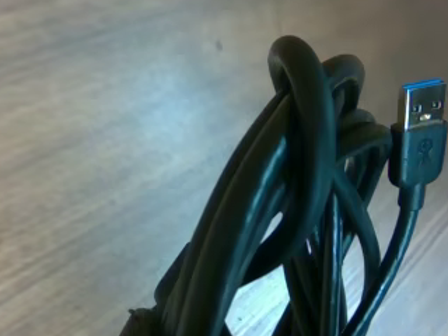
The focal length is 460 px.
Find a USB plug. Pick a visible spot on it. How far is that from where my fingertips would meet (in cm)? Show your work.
Where the fingertips would meet: pixel (174, 334), depth: about 9.5 cm
USB plug: pixel (419, 129), depth: about 12.7 cm
Forward = object depth - fingertip depth = 12.7 - 9.5 = 3.2 cm
Right of the fingertips: about 6.8 cm
Down from the fingertips: about -4.6 cm
Total distance = sqrt(forward^2 + right^2 + down^2) = sqrt(3.2^2 + 6.8^2 + (-4.6)^2) = 8.8 cm
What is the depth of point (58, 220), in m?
0.289
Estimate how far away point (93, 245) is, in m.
0.304
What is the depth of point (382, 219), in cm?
51.2
